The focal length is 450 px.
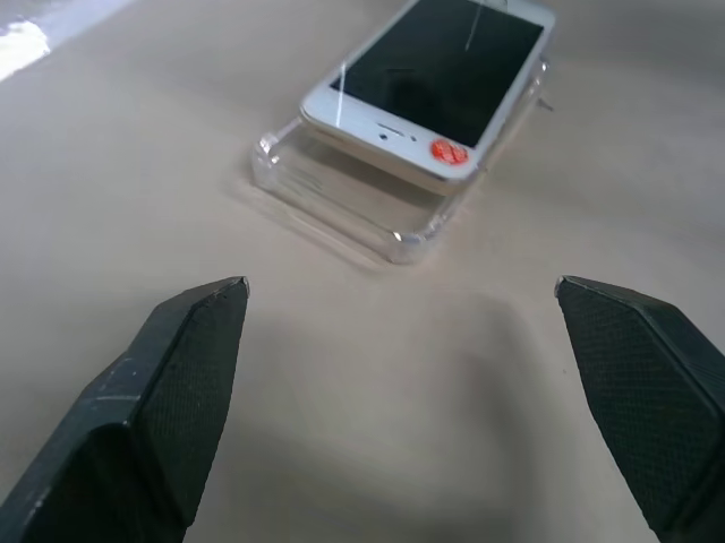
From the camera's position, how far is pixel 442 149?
128 mm

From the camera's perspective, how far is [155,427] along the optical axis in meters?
0.06

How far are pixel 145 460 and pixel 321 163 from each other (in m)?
0.11

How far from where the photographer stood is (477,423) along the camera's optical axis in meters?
0.10

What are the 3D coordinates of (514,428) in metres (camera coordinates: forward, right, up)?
(0.100, 0.034, -0.035)

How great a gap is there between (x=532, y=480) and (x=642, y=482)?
2.9 centimetres

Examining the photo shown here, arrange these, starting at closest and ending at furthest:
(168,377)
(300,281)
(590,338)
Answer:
(168,377) < (590,338) < (300,281)

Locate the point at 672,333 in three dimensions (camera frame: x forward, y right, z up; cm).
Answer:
(6.7, 4.7, -0.9)

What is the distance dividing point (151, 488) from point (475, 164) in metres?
0.11

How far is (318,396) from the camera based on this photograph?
102mm

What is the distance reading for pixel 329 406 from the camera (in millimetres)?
101

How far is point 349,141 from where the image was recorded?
0.13 metres

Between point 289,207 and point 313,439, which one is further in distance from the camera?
point 289,207

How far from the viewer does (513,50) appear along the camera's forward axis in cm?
16.2

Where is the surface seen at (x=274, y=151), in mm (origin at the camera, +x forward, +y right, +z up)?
(143, -28, 39)

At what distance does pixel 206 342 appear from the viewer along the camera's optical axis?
76 millimetres

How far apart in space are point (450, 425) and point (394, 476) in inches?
0.66

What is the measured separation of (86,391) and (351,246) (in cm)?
8.2

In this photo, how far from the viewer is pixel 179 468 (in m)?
0.07

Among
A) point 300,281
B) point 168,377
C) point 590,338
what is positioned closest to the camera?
point 168,377

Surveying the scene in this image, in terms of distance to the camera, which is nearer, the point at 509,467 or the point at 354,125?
the point at 509,467

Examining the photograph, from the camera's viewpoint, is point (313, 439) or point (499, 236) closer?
point (313, 439)

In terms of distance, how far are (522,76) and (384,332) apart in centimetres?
10.5
